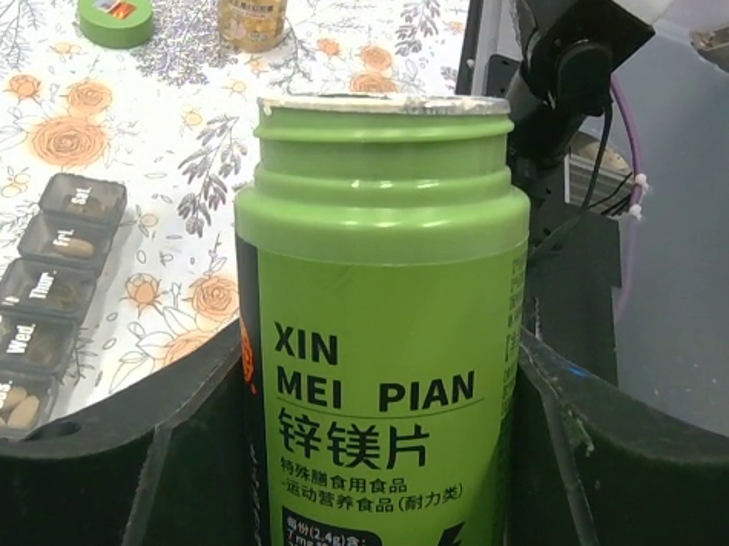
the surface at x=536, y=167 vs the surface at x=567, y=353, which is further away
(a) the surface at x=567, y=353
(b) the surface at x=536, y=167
(b)
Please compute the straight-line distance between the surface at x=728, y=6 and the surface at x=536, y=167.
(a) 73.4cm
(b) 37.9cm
(b)
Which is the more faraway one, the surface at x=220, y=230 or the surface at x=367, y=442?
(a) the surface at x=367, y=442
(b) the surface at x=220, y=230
(b)
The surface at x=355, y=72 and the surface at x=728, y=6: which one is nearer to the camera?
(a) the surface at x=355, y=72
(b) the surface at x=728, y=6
(a)
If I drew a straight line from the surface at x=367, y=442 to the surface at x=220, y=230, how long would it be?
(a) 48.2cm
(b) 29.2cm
(b)
